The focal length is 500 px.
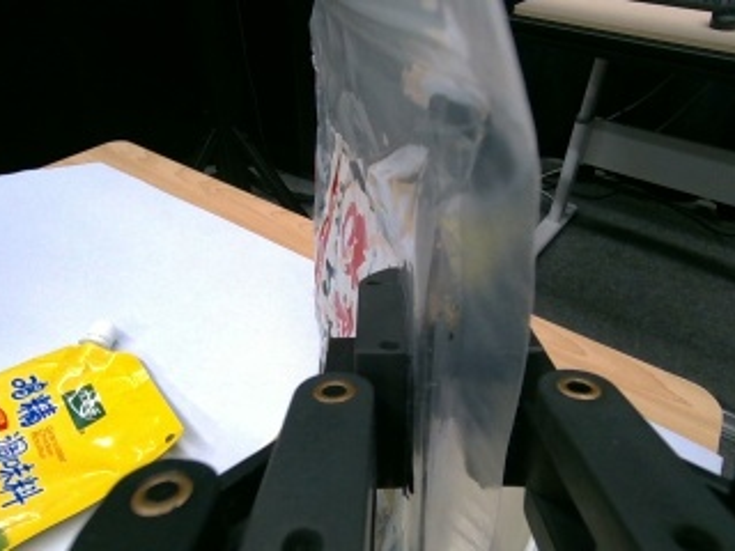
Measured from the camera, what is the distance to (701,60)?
83.6 centimetres

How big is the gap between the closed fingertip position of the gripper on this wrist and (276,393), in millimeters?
280

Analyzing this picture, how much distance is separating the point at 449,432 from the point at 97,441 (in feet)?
1.072

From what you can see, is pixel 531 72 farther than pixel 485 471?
Yes

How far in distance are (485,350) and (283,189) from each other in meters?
1.660

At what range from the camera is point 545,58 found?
1850 millimetres

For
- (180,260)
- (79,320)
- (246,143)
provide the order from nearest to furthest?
(79,320) < (180,260) < (246,143)

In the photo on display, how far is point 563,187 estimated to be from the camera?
162.4cm

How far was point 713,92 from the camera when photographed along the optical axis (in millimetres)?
1509

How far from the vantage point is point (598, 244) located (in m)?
1.648

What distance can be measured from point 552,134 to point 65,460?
2.045 m

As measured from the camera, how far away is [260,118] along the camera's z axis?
5.439ft

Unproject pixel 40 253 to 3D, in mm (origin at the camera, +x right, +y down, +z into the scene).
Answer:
(-317, -21, 492)

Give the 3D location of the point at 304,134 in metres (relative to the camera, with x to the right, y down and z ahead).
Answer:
(-0.218, -0.491, 1.742)

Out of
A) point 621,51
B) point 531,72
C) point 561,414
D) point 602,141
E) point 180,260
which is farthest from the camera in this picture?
point 531,72

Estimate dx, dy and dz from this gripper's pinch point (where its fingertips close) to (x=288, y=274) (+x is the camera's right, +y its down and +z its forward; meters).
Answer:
(-0.087, -0.008, 0.361)

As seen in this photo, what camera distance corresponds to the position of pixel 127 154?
0.686 metres

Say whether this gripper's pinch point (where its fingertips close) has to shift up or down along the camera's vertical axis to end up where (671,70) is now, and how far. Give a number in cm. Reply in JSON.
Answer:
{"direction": "up", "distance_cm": 37.6}

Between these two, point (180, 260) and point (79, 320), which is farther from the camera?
point (180, 260)

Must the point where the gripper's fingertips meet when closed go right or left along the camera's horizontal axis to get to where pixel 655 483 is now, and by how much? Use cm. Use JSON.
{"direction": "right", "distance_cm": 1.8}

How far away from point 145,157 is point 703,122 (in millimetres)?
1670

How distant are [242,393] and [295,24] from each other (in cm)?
143.2

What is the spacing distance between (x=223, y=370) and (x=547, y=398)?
0.348m

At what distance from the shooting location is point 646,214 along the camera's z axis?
71.18 inches

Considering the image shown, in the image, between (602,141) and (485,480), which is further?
(602,141)

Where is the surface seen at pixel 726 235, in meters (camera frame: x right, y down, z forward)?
(1.276, -0.143, 1.716)

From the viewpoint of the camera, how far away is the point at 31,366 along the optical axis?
37.0 centimetres
